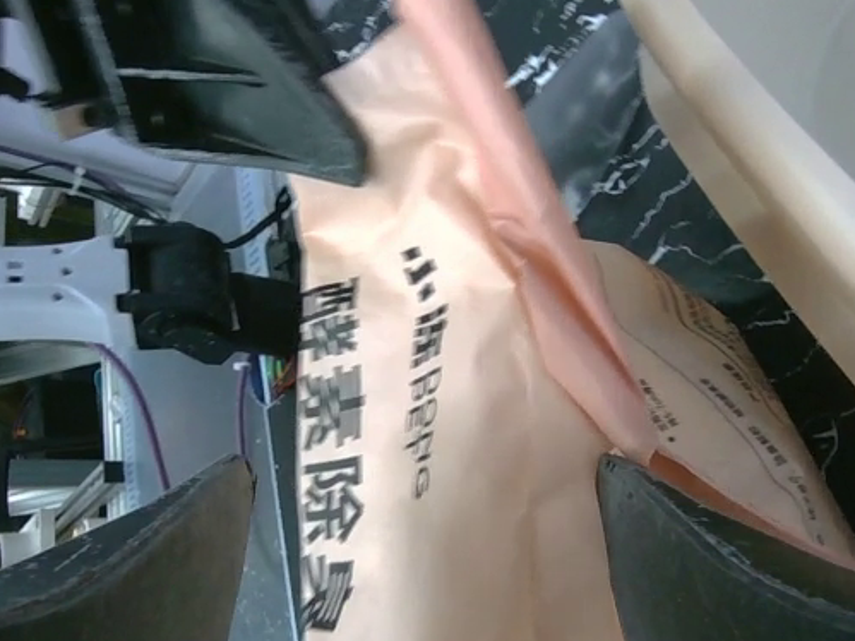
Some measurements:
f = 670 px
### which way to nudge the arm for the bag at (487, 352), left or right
right

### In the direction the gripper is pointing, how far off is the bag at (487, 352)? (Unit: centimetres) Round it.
2

